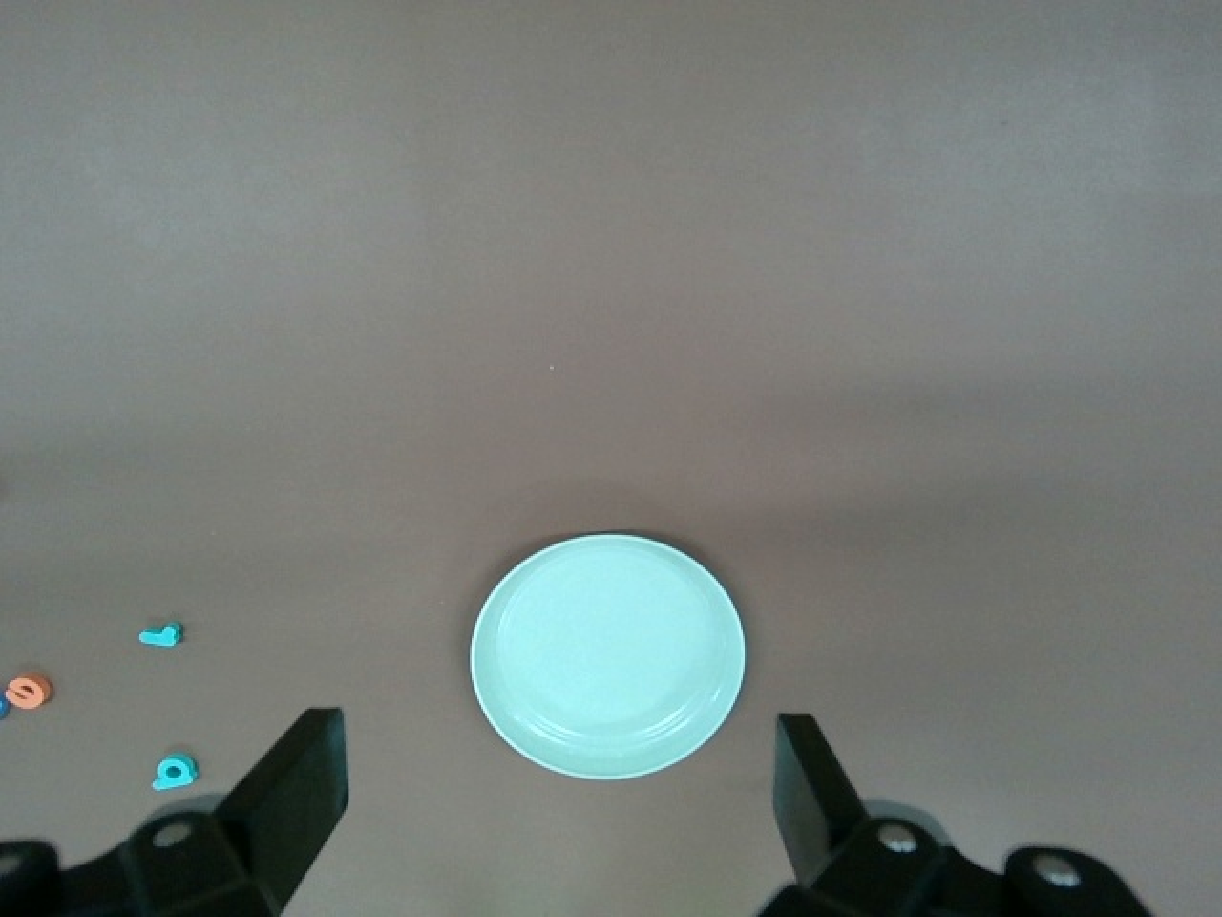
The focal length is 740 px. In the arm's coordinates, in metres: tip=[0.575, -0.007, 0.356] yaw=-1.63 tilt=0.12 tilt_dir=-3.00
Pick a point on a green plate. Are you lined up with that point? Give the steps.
Green plate: pixel (608, 658)
Going straight down, the gripper lands at: (582, 429)
Gap right in the picture ~ 0.015 m
Gap up in the picture ~ -0.174 m
Picture right, in the arm's axes = (cos(yaw), sin(yaw)) = (cos(-1.63), sin(-1.63)) = (-0.059, -0.998)
Picture up, in the arm's axes = (-sin(yaw), cos(yaw)) = (0.998, -0.059)
Move = gap right * picture right + gap up * picture up = 0.015 * (-0.059, -0.998) + (-0.174) * (0.998, -0.059) = (-0.175, -0.005) m
Goal = tip + move = (0.575, -0.007) + (-0.175, -0.005) = (0.400, -0.012) m
Distance to move = sqrt((-0.175)**2 + (-0.005)**2) = 0.175 m
Lined up (within 0.02 m)? 0.175 >= 0.02, so no
